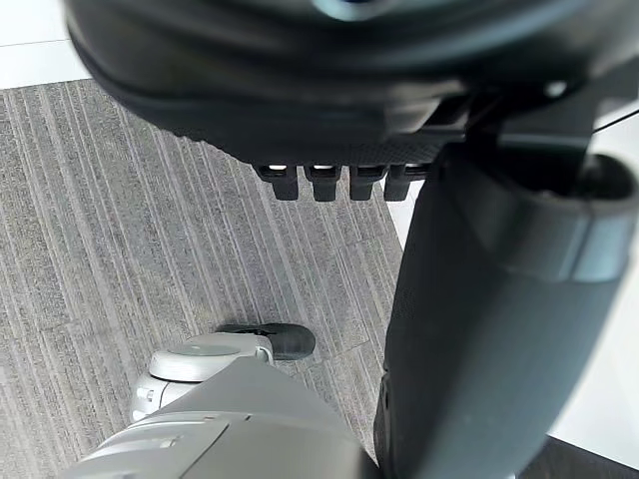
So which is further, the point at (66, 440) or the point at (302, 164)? the point at (66, 440)
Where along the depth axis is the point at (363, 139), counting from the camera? 6.2 cm
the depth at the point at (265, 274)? 61.2 cm
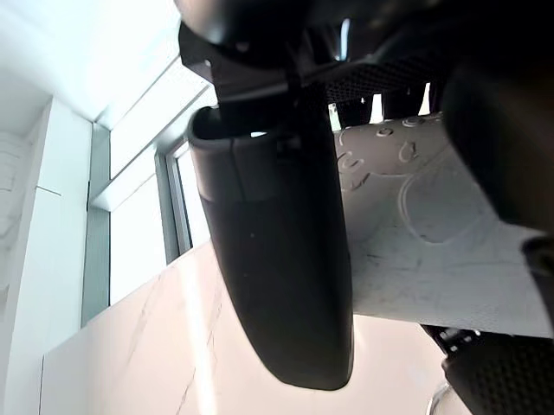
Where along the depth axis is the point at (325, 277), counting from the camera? 6.6 cm
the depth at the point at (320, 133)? 5.3 cm
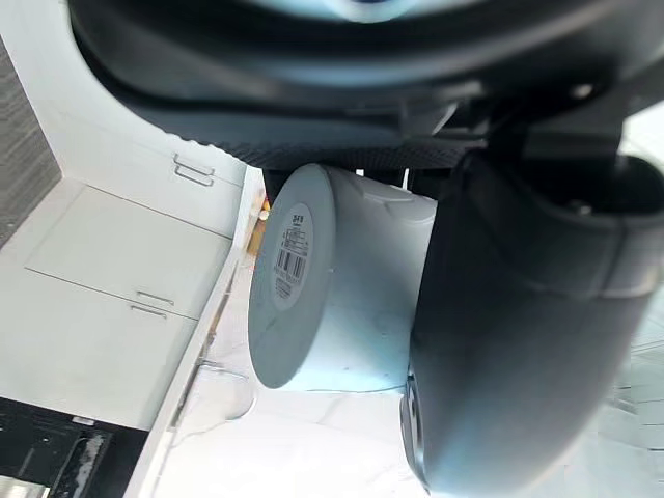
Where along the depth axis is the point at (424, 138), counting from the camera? 6.6 cm
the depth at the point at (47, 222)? 117.2 cm
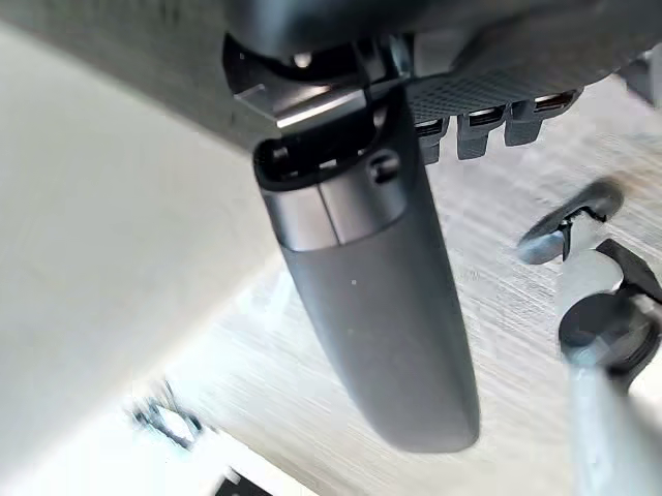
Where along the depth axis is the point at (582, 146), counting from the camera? 56.1 cm
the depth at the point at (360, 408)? 7.6 cm
